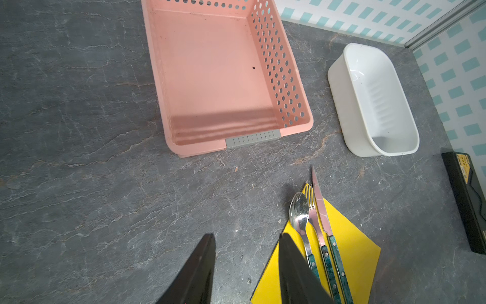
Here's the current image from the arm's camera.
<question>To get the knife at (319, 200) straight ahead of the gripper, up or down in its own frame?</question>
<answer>down</answer>
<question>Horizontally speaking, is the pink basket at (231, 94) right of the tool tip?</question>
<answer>no</answer>
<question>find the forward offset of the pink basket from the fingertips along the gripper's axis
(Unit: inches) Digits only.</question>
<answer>10.5</answer>
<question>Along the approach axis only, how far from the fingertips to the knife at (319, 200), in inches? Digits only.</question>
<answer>7.2</answer>
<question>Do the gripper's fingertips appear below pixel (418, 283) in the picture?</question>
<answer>no</answer>
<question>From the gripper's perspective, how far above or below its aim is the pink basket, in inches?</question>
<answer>up 1.1</answer>
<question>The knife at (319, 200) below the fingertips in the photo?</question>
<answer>no</answer>
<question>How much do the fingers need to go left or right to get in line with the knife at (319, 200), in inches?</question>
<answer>right 5.6</answer>
